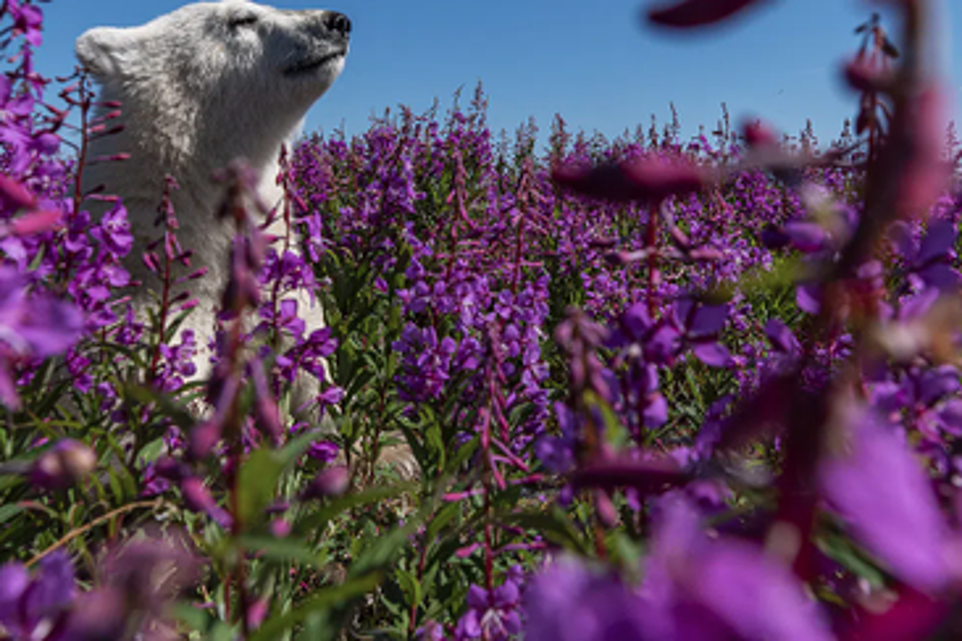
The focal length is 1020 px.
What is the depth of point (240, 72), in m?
1.80
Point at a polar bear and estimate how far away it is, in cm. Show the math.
Pixel: (208, 127)
Opposite edges: (198, 369), (240, 1)
Apparent size = √((240 - 198)² + (369 - 1)²) = 370 px
True size ≈ 65.0 cm
Distance from the camera = focal length · true size / apparent size = 1020 · 65.0 / 370 = 179.2 cm
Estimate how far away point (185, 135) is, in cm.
174.5
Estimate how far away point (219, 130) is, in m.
1.78
